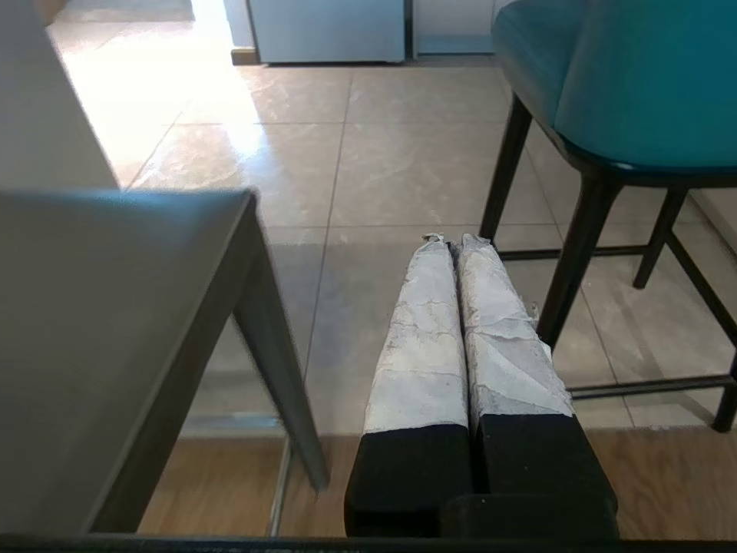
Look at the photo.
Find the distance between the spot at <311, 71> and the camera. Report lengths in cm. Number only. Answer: 214
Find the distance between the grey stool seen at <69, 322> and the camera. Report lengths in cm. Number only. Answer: 33
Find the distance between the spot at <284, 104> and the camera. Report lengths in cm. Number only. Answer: 190
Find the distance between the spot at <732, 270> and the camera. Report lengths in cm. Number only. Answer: 115
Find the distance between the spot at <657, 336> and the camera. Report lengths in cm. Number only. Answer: 103
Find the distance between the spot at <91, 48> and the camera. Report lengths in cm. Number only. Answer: 241
